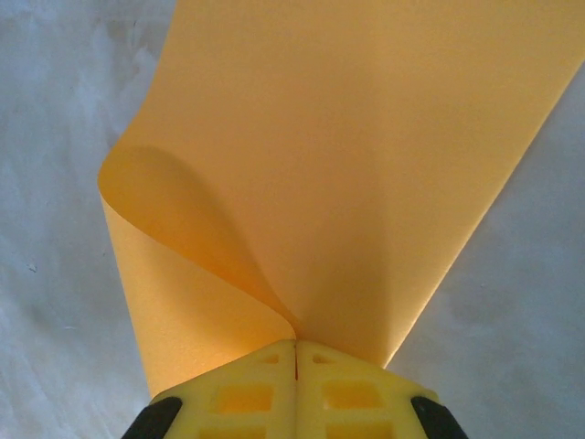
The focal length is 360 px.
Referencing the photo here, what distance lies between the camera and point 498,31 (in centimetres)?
6.7

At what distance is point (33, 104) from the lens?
5.48 inches

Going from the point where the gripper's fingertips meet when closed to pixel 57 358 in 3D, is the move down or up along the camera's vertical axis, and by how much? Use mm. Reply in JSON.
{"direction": "down", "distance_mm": 21}

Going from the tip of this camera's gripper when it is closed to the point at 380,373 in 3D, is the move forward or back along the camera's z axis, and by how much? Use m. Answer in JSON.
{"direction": "back", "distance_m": 0.021}

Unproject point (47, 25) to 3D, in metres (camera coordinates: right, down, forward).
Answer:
(-0.090, -0.073, 0.130)

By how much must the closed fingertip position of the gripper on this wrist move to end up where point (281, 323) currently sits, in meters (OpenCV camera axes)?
(-0.003, -0.009, 0.000)

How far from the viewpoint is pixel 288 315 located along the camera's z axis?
93 mm

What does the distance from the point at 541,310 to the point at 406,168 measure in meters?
0.038

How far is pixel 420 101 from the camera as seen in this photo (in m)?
0.074

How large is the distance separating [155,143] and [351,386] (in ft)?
0.283

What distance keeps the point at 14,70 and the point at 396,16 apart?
151 mm

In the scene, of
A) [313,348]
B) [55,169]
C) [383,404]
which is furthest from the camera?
[55,169]

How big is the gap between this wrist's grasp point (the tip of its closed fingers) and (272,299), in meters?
0.016

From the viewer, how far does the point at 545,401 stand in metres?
0.070

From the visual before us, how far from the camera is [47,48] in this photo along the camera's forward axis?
0.432ft

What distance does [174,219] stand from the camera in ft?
0.354

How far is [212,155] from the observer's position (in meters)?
0.099

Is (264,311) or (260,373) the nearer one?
(260,373)

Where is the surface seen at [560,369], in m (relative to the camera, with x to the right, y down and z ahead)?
(0.052, 0.028, 0.068)

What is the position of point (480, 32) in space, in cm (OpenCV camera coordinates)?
(3.6, -3.6, 6.8)

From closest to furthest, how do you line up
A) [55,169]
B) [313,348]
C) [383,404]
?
[383,404] < [313,348] < [55,169]

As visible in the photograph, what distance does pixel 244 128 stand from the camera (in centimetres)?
9.4

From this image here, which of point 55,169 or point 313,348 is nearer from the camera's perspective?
point 313,348

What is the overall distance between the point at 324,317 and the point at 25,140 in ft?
0.462

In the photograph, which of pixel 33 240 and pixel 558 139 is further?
pixel 33 240

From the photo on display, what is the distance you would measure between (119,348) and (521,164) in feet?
0.443

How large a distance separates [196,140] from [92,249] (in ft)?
0.208
